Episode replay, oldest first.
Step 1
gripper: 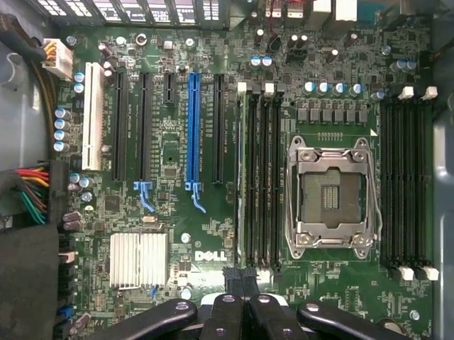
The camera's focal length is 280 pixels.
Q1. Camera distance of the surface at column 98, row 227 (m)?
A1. approx. 0.228 metres

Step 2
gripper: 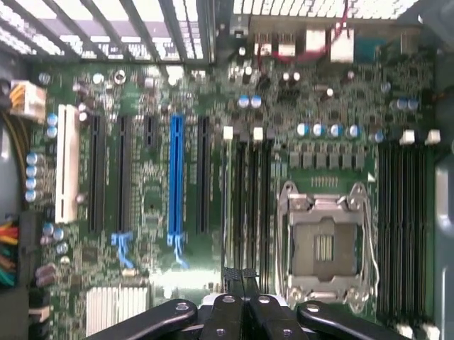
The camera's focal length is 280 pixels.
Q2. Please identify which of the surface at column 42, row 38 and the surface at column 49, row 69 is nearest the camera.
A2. the surface at column 42, row 38

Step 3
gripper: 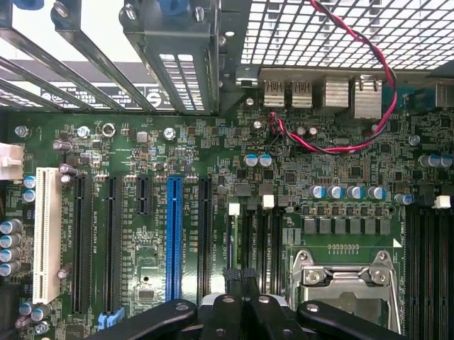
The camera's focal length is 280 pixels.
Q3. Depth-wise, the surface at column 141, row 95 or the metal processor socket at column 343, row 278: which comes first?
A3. the surface at column 141, row 95

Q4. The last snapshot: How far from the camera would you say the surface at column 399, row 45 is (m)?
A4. approx. 0.129 metres

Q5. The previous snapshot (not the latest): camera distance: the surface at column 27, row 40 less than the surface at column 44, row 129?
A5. yes

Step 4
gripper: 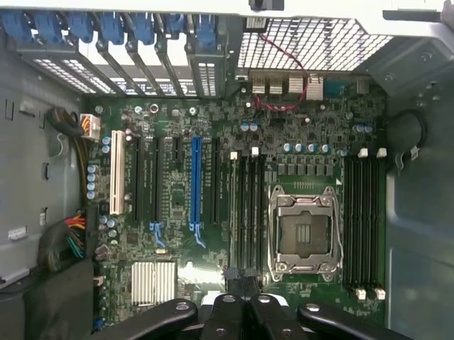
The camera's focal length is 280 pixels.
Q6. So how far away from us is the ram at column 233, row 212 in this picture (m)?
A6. approx. 0.296 metres

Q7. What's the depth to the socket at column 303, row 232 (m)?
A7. approx. 0.298 metres

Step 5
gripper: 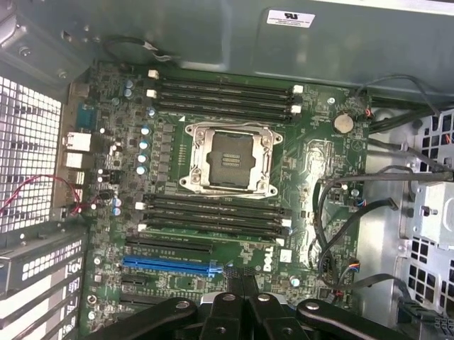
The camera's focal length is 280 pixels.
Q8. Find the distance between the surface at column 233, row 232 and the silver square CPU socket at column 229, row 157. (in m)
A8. approx. 0.079 metres

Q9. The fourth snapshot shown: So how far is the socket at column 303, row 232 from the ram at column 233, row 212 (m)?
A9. approx. 0.079 metres

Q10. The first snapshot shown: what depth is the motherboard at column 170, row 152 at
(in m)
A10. approx. 0.234 metres

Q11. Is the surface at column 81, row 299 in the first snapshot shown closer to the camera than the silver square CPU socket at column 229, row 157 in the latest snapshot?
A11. yes

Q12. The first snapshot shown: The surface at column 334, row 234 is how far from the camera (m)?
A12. approx. 0.231 metres

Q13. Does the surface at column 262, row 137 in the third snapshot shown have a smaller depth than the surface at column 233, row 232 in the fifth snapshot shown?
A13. yes

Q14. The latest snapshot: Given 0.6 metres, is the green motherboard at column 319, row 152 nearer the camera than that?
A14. yes

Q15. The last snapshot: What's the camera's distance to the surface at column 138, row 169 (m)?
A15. approx. 0.289 metres

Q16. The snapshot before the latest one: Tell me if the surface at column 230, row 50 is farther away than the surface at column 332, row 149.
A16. no

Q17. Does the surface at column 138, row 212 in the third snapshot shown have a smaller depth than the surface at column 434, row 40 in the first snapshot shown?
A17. yes

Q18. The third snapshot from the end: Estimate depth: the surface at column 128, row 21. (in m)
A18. approx. 0.083 metres

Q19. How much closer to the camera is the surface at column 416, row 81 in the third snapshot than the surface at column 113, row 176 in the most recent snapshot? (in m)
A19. 0.118 metres

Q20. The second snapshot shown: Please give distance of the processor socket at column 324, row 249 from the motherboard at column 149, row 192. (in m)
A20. approx. 0.143 metres

